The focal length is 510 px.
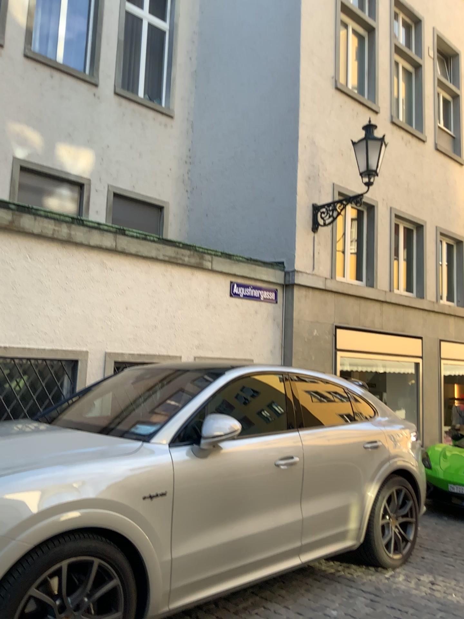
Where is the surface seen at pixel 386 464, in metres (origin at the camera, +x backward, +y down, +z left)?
(-4.26, 1.34, -1.29)

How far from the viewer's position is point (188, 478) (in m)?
2.88

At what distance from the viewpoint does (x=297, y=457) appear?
3.53 meters

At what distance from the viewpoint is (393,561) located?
13.7 ft

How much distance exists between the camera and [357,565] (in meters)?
4.17

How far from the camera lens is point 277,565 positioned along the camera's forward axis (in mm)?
3299

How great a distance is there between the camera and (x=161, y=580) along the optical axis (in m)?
2.69

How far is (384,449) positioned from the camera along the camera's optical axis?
4227mm

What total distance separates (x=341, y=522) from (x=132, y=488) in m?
1.88

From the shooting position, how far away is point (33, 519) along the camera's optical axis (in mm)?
2275

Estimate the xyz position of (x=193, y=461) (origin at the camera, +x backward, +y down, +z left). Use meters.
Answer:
(-2.93, 0.91, 0.22)

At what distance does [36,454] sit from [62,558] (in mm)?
549

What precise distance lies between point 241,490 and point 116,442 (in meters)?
0.84

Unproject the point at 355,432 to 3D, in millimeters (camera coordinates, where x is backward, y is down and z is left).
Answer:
(-4062, 1027, -982)

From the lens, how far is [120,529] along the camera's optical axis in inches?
99.4
